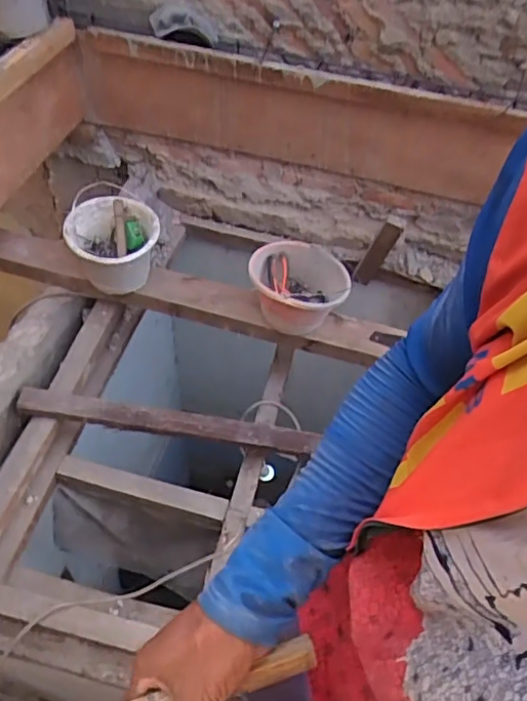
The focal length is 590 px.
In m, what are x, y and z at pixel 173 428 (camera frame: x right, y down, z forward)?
(-0.227, 0.199, 1.487)

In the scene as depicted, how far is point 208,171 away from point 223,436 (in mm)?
974

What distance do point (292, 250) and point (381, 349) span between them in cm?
35.4

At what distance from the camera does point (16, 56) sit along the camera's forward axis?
5.261 ft

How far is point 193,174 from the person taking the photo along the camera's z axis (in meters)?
2.017

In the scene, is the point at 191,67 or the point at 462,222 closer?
the point at 191,67

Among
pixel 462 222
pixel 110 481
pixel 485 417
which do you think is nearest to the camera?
pixel 485 417

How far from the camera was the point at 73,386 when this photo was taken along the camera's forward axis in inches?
63.32

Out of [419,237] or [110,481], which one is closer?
[110,481]

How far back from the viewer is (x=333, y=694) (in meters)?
0.512

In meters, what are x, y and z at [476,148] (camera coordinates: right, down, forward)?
(0.645, -0.614, 1.761)

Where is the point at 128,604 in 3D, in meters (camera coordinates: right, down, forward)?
(-0.310, 0.585, 1.355)

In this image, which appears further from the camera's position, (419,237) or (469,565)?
(419,237)

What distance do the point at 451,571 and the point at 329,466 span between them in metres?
0.158

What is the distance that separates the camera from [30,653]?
1.313 meters

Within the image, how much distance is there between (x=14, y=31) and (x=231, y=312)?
1.111 meters

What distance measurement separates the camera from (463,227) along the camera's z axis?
186.4 cm

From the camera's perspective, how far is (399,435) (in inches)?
17.40

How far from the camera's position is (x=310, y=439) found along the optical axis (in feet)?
4.983

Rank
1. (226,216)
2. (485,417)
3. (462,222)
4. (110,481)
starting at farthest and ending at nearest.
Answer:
1. (226,216)
2. (462,222)
3. (110,481)
4. (485,417)

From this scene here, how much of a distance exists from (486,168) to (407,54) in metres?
0.428

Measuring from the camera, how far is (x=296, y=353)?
1641mm

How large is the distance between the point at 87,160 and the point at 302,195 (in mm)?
780
